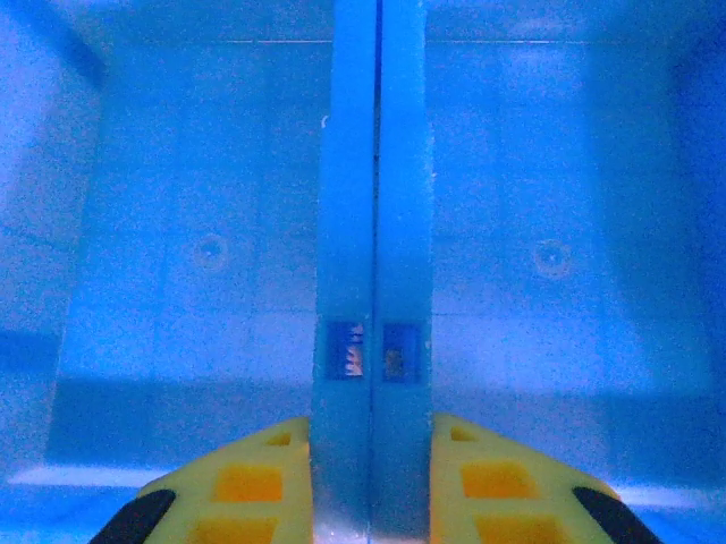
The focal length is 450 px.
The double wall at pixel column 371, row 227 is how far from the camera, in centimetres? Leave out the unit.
8.6
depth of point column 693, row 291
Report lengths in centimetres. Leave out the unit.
18.9
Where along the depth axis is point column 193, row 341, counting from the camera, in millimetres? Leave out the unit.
191
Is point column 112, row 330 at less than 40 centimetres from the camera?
yep
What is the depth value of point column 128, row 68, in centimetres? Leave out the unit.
21.7
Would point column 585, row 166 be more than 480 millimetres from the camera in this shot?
nope
